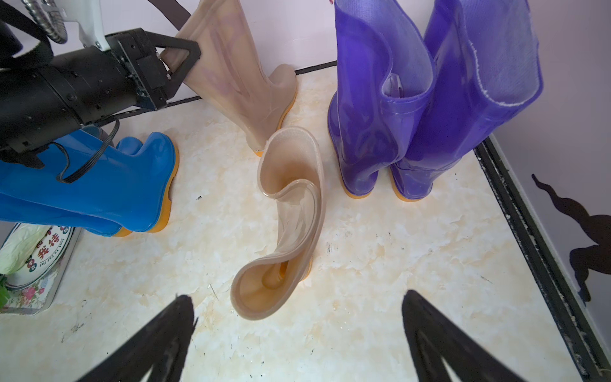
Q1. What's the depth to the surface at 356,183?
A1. I'd estimate 36.3 centimeters.

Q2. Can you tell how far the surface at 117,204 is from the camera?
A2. About 38.0 centimeters.

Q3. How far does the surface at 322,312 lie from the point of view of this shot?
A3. Somewhere near 35.6 centimeters.

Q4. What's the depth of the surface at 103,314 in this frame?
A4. Roughly 43.1 centimeters.

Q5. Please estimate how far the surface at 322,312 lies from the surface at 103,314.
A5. About 44.0 centimeters, straight-line.

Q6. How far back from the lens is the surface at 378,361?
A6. I'd estimate 31.6 centimeters.

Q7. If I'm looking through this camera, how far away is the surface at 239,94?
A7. Depth: 34.8 centimeters.

